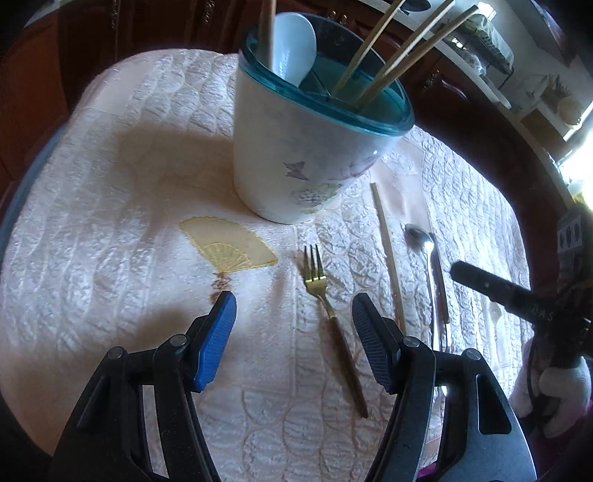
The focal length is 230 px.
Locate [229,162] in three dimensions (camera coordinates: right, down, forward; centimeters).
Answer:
(-5.7, -7.0, 18.7)

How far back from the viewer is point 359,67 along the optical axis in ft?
0.451

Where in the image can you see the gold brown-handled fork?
[329, 315]

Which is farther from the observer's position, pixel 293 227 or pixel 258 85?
pixel 293 227

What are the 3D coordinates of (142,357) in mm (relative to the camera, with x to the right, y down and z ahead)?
(-59, 45, 66)

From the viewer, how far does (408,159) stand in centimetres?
27.3

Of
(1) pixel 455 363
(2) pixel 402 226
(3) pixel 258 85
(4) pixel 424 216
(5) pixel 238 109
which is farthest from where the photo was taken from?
(4) pixel 424 216

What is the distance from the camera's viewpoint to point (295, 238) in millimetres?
181

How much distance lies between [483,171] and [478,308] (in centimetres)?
85.2

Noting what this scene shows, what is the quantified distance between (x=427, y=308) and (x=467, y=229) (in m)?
0.197

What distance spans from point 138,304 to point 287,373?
105 millimetres

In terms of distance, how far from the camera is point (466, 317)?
8.18 inches

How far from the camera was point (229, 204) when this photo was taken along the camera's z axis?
172 millimetres

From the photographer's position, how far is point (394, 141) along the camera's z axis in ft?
0.357

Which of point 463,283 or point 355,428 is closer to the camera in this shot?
point 355,428

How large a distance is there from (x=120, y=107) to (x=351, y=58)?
22.5cm

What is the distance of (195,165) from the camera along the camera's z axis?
0.569 ft

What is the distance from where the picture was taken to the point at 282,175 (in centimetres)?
13.0

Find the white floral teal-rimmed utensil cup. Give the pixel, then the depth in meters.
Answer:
[296,148], 0.108 meters
